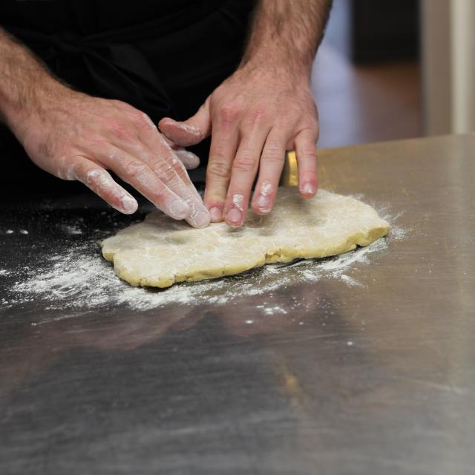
| which farther point (124, 265) vs point (213, 53) | Point (213, 53). |
| closer: point (15, 284) or point (325, 179) | Point (15, 284). |
| the flattened dough at pixel (246, 243) camera depth | 0.911 m. |
